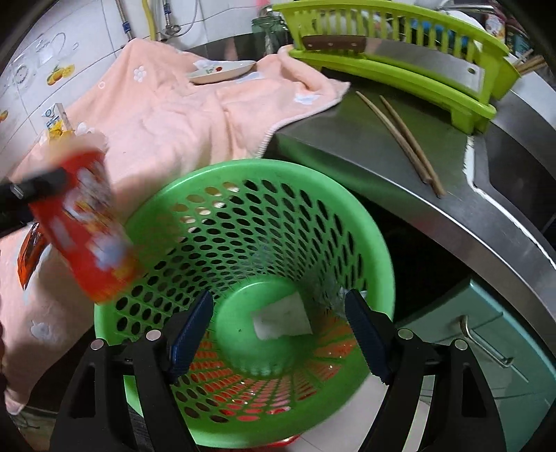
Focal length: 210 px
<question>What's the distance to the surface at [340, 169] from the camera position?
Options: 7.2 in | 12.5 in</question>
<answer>7.2 in</answer>
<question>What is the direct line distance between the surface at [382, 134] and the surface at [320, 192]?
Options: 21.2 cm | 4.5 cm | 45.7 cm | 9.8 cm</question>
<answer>9.8 cm</answer>
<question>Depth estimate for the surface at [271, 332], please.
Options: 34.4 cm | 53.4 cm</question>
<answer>34.4 cm</answer>
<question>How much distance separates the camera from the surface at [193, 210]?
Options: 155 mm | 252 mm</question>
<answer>252 mm</answer>
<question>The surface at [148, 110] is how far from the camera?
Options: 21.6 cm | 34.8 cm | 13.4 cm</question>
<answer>34.8 cm</answer>
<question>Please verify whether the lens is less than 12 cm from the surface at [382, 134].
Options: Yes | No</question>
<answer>No</answer>
